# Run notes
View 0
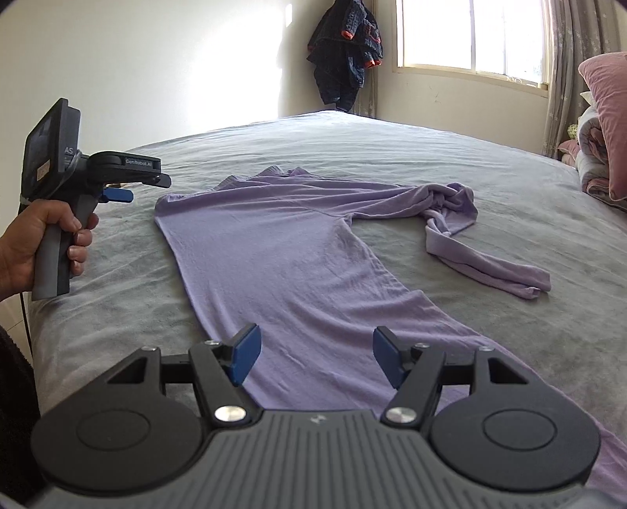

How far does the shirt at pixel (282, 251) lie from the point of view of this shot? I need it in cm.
~28.4cm
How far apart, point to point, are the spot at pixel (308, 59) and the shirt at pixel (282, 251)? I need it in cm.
~247.9cm
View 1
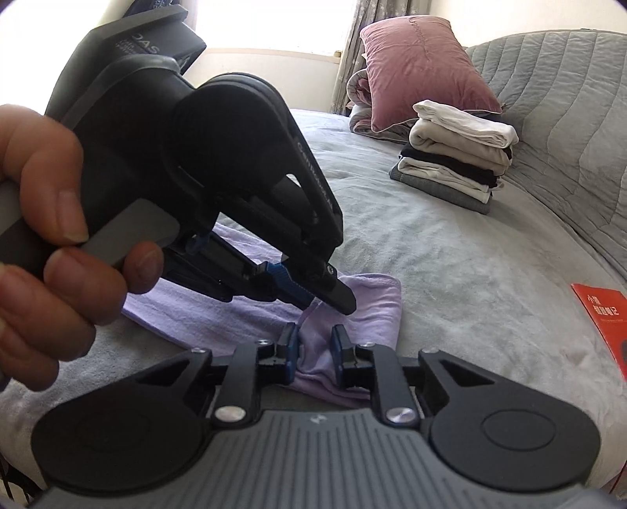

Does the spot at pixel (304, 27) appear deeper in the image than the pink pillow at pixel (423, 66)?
yep
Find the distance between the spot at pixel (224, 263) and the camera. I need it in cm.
~13.5cm
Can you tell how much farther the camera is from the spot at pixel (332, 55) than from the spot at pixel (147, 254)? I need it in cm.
~203.7cm
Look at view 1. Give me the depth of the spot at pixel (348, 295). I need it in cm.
~15.2cm
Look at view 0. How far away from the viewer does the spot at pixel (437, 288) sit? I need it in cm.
~23.2cm
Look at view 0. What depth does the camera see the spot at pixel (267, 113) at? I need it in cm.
~208.8cm
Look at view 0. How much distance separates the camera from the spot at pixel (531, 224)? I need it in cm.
~35.4cm
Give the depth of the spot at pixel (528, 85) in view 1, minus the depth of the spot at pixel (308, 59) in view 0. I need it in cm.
-140.5cm
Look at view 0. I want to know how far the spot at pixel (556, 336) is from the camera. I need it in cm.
~16.8cm
